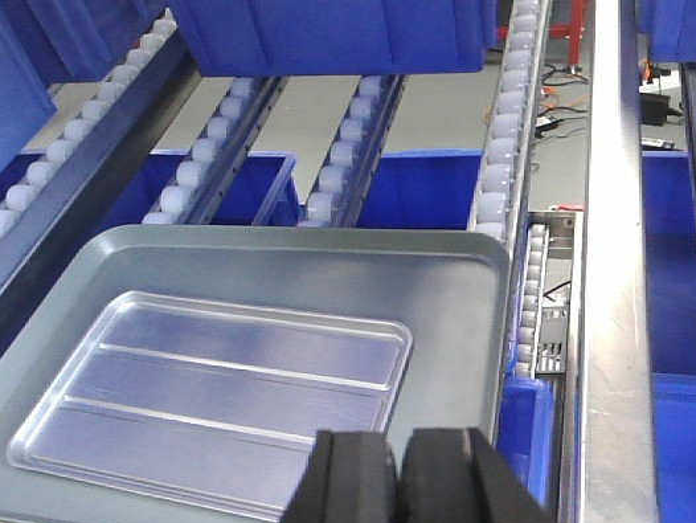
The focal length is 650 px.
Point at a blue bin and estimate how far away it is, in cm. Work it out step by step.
Location: (246, 39)
Edge pixels: (185, 38), (494, 38)
Size in pixels = 494 - 185 = 309 px
Actual size ≈ 31.1 cm
Distance from the camera = focal length · actual size / size in pixels = 650 · 31.1 / 309 = 65.4 cm
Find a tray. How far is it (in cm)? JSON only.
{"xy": [170, 376], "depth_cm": 43.4}
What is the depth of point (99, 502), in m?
0.381
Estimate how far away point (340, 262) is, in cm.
47.1
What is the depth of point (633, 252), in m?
0.428
